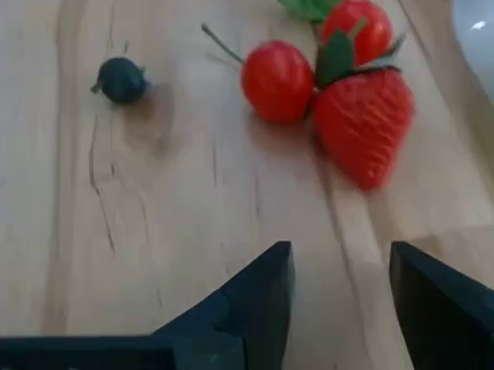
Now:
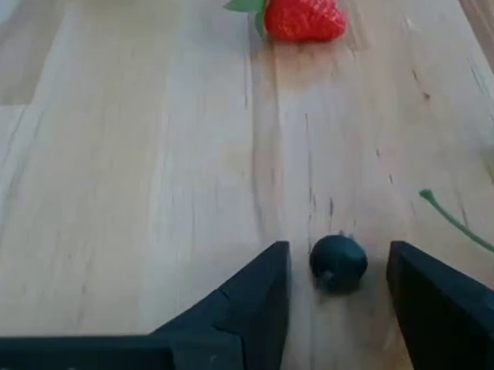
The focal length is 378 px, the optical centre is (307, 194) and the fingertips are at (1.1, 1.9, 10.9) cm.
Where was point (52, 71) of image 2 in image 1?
out of view
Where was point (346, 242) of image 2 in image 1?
[129, 65]
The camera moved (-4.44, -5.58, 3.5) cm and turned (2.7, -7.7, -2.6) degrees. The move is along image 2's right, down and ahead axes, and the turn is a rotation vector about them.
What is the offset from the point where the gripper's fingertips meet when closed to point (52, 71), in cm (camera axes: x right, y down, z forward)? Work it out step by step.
In image 1: out of view, so can't triangulate
Depth by eye ~ 14.8 cm
Right of the camera = (x - centre x) * depth / focal length = (52 - 307) * 14.8 / 378 = -10.0 cm
Down from the camera = (y - centre y) * depth / focal length = (71 - 194) * 14.8 / 378 = -4.8 cm
Offset = (right, down, depth) - fingertips = (-10.0, -4.8, 14.8) - (1.1, 1.9, 10.9) = (-11.1, -6.7, 3.9) cm
Between the fingers? no
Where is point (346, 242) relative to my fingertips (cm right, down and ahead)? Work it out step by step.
In image 1: (129, 65)
Lens distortion: small
Corrected for the turn = (129, 65) rotated by (-2.7, 7.7, 2.6) degrees = (195, 84)
Disparity in y = 84 - 242 = -158 px
Pixels from centre = 84 - 194 = -110 px
Depth = (focal length * move down - pixels from centre * move ahead) / disparity = (378 * (-5.58) - (-110) * 3.5) / (-158) = (-2109.24 - (-385)) / (-158) = -1724.24 / (-158) = 10.9 cm
Right of the camera = (x - centre x) * depth / focal length = (346 - 307) * 10.9 / 378 = 1.1 cm
Down from the camera = (y - centre y) * depth / focal length = (242 - 194) * 10.9 / 378 = 1.4 cm
Offset = (right, down, depth) - fingertips = (1.1, 1.4, 10.9) - (1.1, 1.9, 10.9) = (0.0, -0.5, 0.0) cm
Between the fingers? yes
